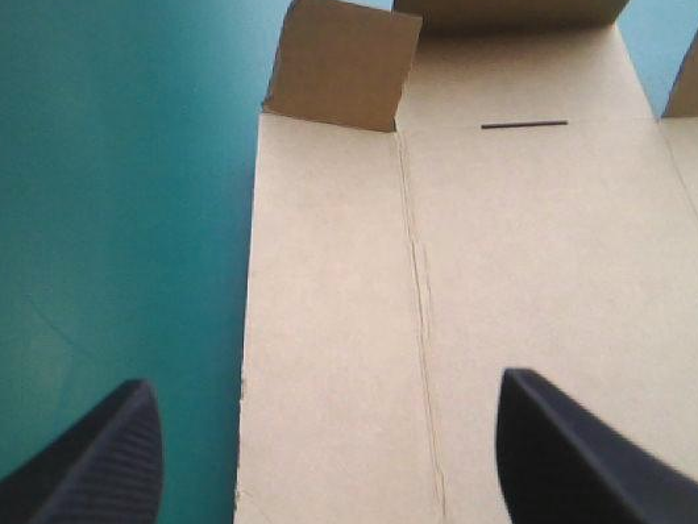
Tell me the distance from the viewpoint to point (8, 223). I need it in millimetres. 432 mm.
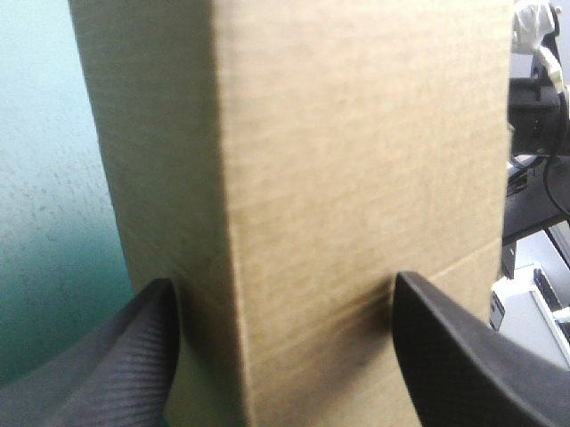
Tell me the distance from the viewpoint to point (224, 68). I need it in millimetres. 82 mm.
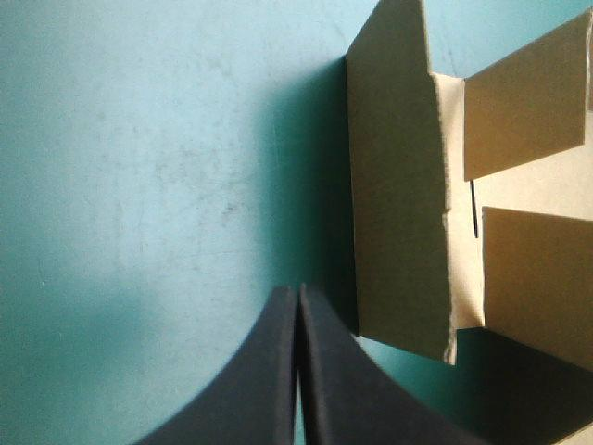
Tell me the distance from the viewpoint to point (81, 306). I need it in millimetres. 219 mm.
